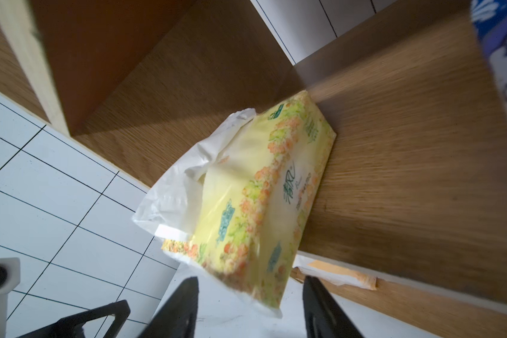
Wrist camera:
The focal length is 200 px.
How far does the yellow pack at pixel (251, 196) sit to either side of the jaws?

left 0.1 cm

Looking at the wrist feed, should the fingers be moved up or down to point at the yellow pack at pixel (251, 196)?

up

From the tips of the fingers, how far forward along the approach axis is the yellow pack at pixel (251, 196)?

2.8 cm

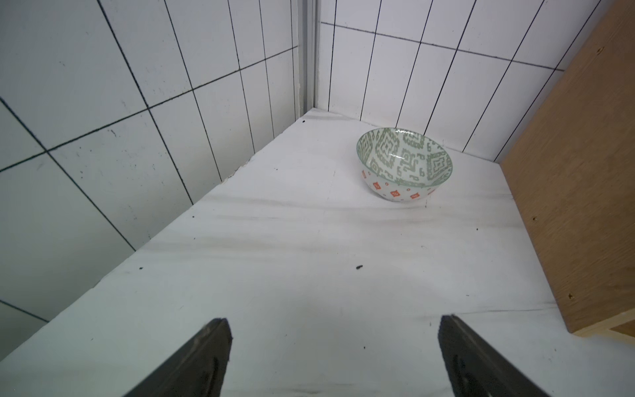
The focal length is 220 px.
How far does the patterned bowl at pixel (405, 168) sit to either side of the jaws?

right 11.0 cm

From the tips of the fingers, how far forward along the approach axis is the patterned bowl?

23.8 cm

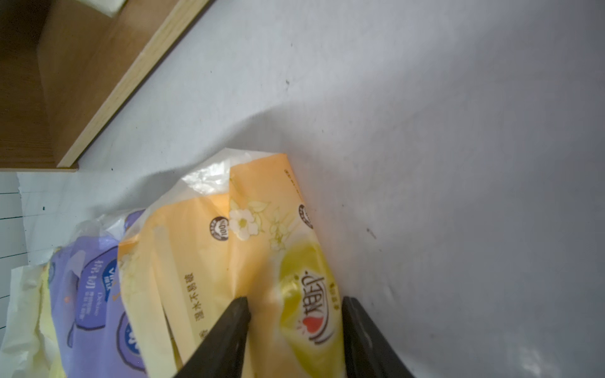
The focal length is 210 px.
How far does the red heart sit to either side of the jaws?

right 0.4 cm

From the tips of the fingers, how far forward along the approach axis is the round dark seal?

1.2 cm

